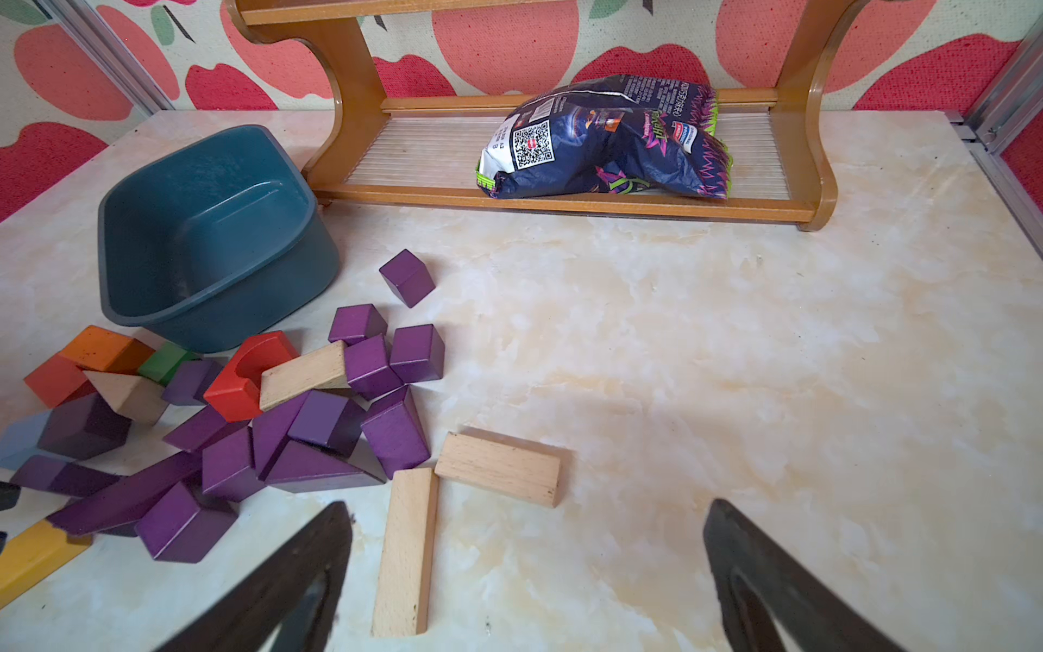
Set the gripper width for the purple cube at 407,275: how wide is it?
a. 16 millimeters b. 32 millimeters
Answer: b
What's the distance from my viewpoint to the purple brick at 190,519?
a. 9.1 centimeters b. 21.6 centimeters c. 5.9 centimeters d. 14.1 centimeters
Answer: b
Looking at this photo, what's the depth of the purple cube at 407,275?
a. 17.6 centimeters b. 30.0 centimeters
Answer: b
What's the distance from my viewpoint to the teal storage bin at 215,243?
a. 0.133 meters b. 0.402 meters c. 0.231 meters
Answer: b
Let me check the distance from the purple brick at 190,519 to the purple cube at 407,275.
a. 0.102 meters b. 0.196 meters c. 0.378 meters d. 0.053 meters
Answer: b
